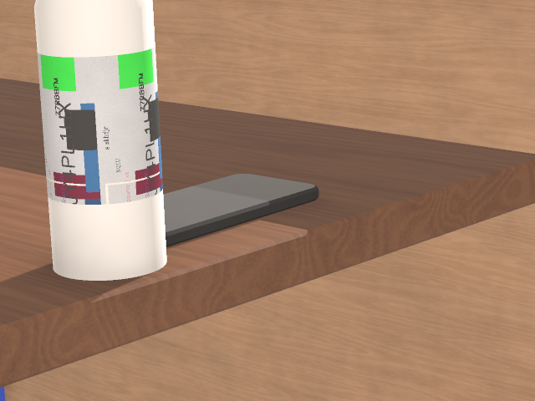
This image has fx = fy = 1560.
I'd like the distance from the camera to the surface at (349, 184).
Approximately 981 millimeters.
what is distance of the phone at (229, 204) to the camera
Approximately 907 millimeters.
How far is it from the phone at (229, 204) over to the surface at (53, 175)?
Approximately 144 millimeters.
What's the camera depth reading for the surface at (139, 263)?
Approximately 798 millimeters.
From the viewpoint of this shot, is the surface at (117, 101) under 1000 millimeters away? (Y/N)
Y.
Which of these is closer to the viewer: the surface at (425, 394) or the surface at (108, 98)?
The surface at (108, 98).
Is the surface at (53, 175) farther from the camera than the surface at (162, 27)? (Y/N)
N.
